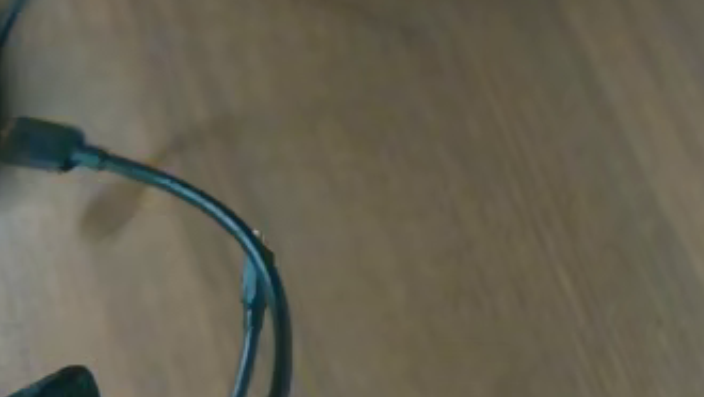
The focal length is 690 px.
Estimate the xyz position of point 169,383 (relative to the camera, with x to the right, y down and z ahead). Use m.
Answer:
(-0.090, 0.092, 0.368)

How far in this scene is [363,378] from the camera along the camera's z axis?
0.378 meters

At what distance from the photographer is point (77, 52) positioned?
409mm

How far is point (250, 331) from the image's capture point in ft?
1.242

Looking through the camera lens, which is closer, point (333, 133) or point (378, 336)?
point (378, 336)

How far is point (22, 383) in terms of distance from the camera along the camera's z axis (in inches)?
14.19

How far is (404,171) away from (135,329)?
168 mm

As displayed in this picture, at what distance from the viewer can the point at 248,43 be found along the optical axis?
16.65 inches

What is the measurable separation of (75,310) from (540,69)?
307 millimetres

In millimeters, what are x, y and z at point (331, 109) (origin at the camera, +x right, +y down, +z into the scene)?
(-11, -53, 417)

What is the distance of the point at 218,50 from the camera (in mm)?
419

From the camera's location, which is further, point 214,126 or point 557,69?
point 557,69

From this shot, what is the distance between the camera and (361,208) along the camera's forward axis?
0.403 m

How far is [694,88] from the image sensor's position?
0.453 metres

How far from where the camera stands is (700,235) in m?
0.423

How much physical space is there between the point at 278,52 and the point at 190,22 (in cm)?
5.4

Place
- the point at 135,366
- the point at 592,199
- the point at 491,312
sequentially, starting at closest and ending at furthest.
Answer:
the point at 135,366
the point at 491,312
the point at 592,199

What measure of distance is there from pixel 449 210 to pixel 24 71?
25.1cm

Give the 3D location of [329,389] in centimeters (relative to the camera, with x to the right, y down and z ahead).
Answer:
(-1.0, 10.0, 37.4)

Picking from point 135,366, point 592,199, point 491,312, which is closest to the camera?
point 135,366

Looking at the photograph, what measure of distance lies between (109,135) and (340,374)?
0.182 metres

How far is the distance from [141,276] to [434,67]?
0.210m

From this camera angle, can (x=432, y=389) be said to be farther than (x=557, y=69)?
No
